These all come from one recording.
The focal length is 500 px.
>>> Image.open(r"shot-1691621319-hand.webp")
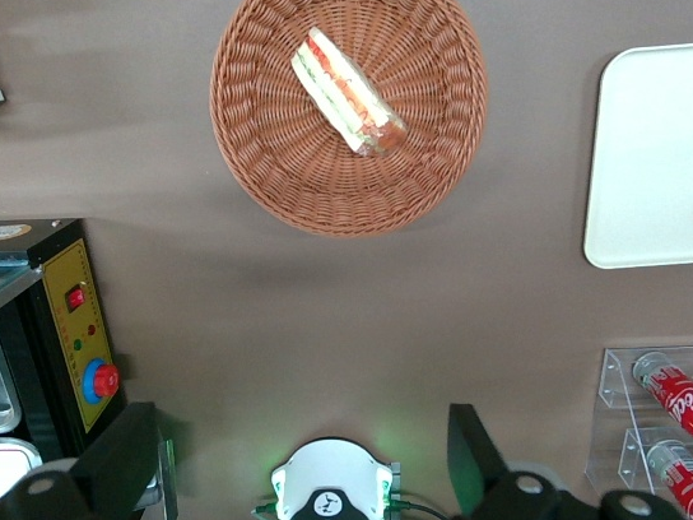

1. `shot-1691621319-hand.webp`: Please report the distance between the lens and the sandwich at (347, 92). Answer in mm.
474 mm.
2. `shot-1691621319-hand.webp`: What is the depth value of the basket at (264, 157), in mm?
580 mm.
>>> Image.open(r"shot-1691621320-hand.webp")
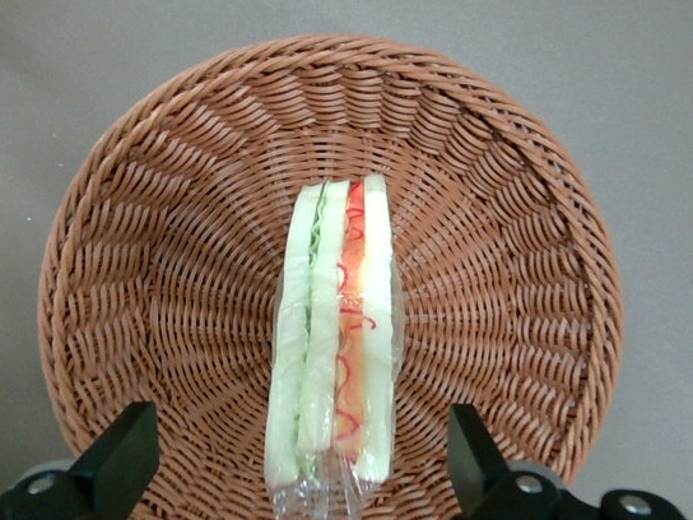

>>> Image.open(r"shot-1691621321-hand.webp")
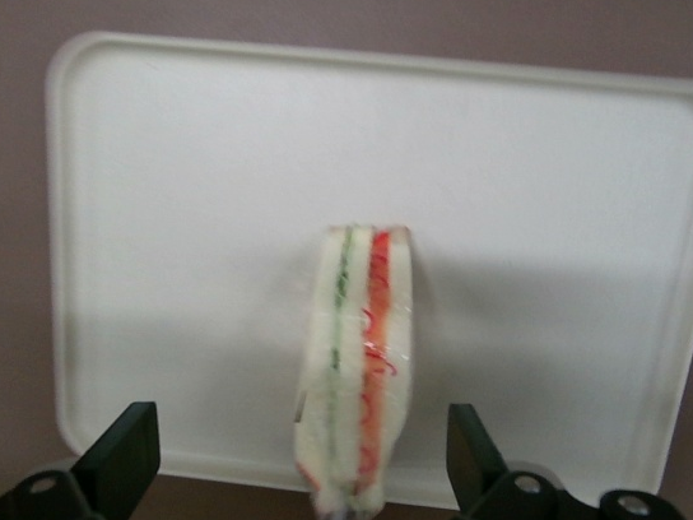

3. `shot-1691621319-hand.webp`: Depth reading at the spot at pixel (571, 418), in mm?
745 mm.
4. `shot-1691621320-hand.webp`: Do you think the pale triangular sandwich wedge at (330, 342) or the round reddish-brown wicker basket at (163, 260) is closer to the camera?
The pale triangular sandwich wedge.
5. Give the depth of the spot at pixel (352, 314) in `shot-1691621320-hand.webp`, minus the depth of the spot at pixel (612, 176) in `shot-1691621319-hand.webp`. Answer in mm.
-395 mm.
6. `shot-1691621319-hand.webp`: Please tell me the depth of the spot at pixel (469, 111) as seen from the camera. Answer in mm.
530 mm.
